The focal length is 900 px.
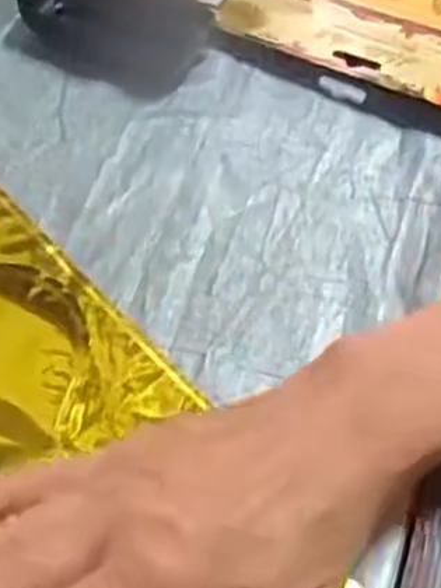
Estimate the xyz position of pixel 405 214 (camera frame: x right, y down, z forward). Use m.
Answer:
(0.089, -0.038, 0.437)

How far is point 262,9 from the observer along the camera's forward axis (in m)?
0.51

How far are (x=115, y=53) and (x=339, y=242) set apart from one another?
17.8 cm

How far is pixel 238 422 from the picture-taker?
31.0 cm

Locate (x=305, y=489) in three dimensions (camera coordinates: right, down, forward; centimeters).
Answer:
(2.7, 6.3, 29.4)

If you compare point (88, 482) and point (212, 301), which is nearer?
point (88, 482)

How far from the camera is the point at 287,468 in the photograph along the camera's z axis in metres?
0.30

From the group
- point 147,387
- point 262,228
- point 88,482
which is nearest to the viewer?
point 88,482

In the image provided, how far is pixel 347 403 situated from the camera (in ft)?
1.00

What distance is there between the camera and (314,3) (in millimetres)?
511

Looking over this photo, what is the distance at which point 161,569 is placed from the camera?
282 mm

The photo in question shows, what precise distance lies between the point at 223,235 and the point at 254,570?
19.0cm

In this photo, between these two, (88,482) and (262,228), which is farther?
(262,228)

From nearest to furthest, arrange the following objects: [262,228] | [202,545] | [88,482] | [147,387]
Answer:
[202,545] < [88,482] < [147,387] < [262,228]

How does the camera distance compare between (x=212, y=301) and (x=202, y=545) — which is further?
(x=212, y=301)

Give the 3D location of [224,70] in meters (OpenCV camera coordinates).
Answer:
(0.002, -0.125, 0.498)

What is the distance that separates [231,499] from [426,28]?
0.31 meters

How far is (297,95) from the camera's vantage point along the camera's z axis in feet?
1.61

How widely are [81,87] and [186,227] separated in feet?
0.38

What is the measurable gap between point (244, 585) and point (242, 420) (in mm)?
54

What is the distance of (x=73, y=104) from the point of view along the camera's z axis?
48.6 centimetres

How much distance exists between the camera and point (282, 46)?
49.5 cm

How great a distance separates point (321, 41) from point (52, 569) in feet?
1.05
